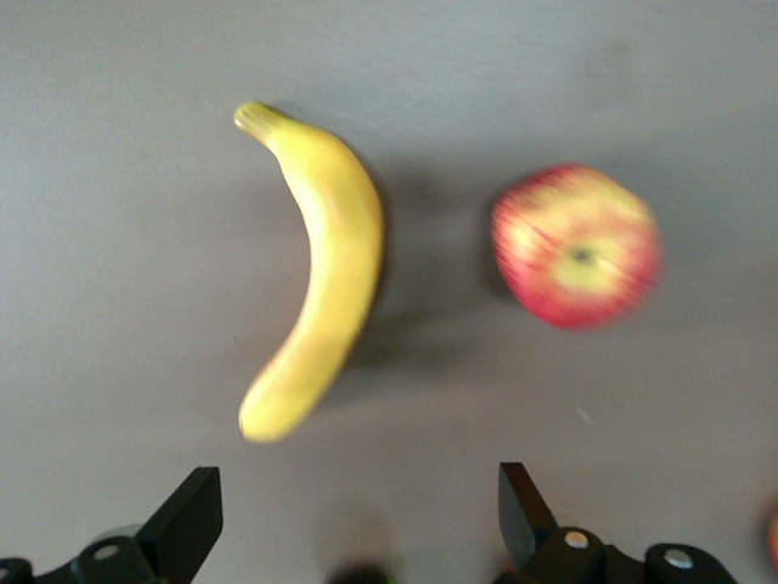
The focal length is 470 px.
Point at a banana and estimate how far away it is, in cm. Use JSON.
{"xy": [328, 181], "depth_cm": 22.9}
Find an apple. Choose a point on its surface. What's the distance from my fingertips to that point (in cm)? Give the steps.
Where the fingertips would meet: pixel (363, 475), depth ≈ 16.4 cm
Apple: pixel (576, 240), depth ≈ 19.7 cm
Forward = object depth − fingertip depth = 19.7 − 16.4 = 3.3 cm
Right of the fingertips ≈ 8.8 cm
Down from the fingertips ≈ -8.6 cm
Straight-line distance = √(forward² + right² + down²) = √(3.3² + 8.8² + (-8.6)²) = 12.7 cm
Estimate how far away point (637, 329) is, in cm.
26.7
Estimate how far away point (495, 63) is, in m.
0.225
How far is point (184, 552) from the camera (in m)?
0.123
